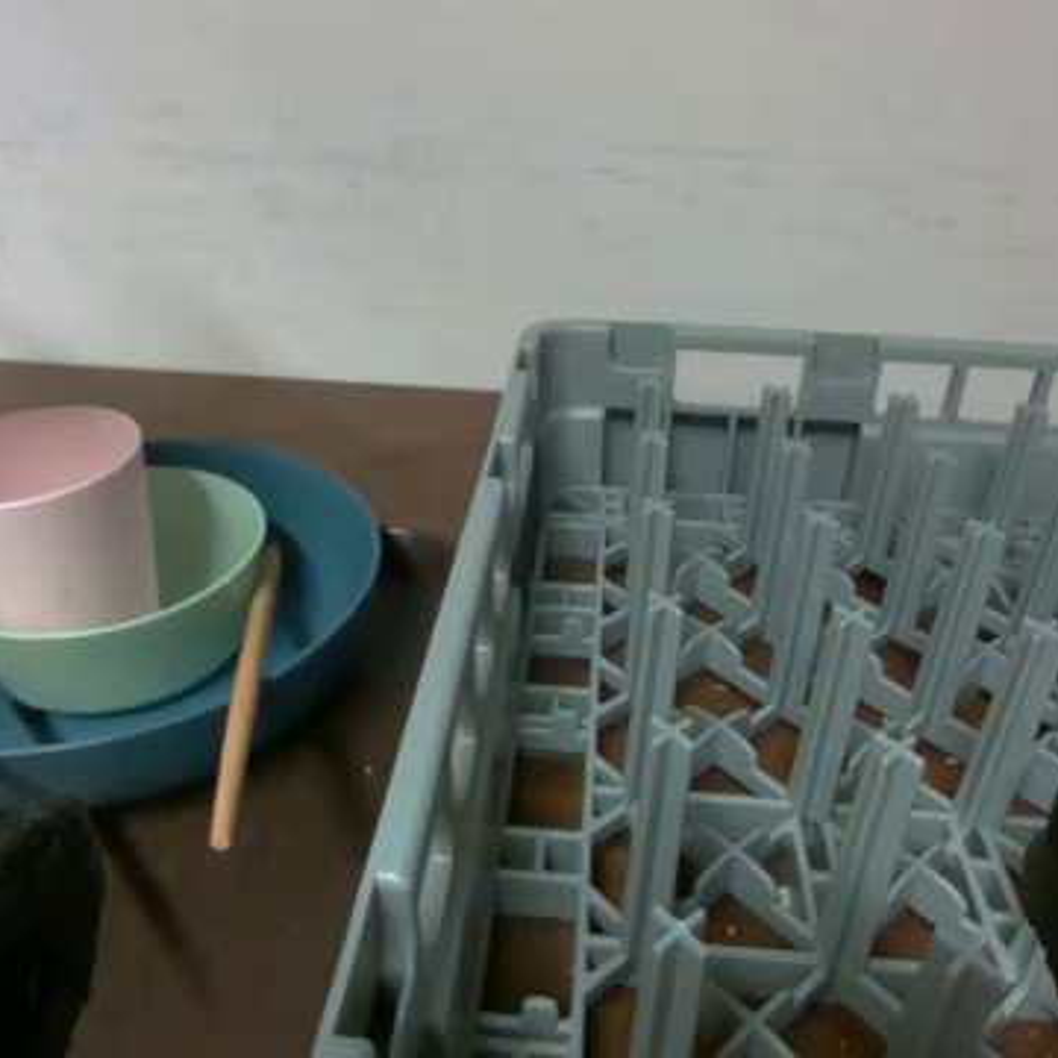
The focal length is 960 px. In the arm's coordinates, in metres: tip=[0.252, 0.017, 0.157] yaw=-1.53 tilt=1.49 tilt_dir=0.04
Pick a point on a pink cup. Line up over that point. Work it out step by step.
Pink cup: pixel (19, 468)
Going straight down, the gripper lands: below the image
Error right in the image ≈ -0.191 m
Error up in the image ≈ 0.240 m
Image right, in the arm's axes = (cos(yaw), sin(yaw)) = (cos(-1.53), sin(-1.53)) = (0.041, -0.999)
Image up, in the arm's axes = (-sin(yaw), cos(yaw)) = (0.999, 0.041)
Move = error right * image right + error up * image up = -0.191 * (0.041, -0.999) + 0.240 * (0.999, 0.041) = (0.232, 0.201) m
New position = tip + move = (0.252, 0.017) + (0.232, 0.201) = (0.484, 0.218) m
Distance to move = sqrt(0.232^2 + 0.201^2) = 0.307 m
Lined up already (within 0.02 m)? 0.307 >= 0.02, so no
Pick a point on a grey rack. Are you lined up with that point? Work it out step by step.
Grey rack: pixel (841, 615)
Going straight down, the gripper lands: below the image
Error right in the image ≈ 0.081 m
Error up in the image ≈ 0.156 m
Image right, in the arm's axes = (cos(yaw), sin(yaw)) = (cos(-1.53), sin(-1.53)) = (0.041, -0.999)
Image up, in the arm's axes = (-sin(yaw), cos(yaw)) = (0.999, 0.041)
Move = error right * image right + error up * image up = 0.081 * (0.041, -0.999) + 0.156 * (0.999, 0.041) = (0.159, -0.075) m
New position = tip + move = (0.252, 0.017) + (0.159, -0.075) = (0.411, -0.058) m
Distance to move = sqrt(0.159^2 + (-0.075)^2) = 0.176 m
Lined up (within 0.02 m)? 0.176 >= 0.02, so no
